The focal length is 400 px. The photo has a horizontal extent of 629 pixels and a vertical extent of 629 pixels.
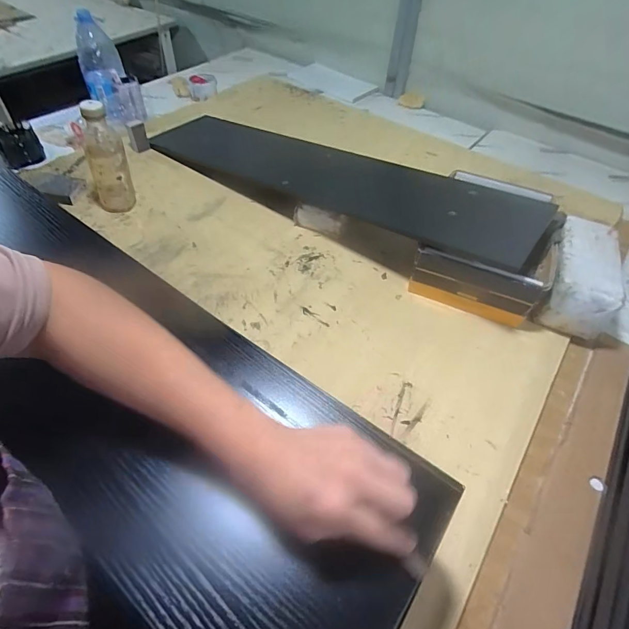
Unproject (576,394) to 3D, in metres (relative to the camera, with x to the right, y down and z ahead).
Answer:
(0.425, 0.130, 0.647)

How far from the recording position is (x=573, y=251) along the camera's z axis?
69.8 cm

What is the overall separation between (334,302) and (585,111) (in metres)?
1.05

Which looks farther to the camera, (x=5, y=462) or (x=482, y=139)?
(x=482, y=139)

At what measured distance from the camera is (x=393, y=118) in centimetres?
137.8

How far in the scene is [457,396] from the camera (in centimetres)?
61.7

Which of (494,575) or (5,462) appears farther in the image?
(494,575)

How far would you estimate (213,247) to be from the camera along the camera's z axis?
81.8 centimetres

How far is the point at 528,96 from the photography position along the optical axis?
1.20 m

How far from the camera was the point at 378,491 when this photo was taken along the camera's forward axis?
27.5 cm

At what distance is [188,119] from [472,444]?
113.7 cm

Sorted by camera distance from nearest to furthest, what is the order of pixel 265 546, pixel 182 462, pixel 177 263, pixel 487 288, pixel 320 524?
pixel 320 524, pixel 265 546, pixel 182 462, pixel 487 288, pixel 177 263

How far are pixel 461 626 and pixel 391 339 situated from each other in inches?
15.31

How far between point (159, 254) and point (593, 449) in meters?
0.83

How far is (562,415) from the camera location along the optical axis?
62.0cm

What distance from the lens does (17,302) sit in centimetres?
28.0

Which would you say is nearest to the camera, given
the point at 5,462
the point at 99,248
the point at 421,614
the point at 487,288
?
the point at 5,462

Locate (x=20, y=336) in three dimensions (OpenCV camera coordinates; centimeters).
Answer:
(-21.1, 1.6, 28.6)

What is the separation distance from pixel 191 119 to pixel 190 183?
0.28 meters

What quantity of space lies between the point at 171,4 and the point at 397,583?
2.83 metres

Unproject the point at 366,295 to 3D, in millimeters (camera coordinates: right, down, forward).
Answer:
(98, -37, 754)

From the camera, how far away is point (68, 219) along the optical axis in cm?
56.4

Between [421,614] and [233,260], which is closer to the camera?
[421,614]
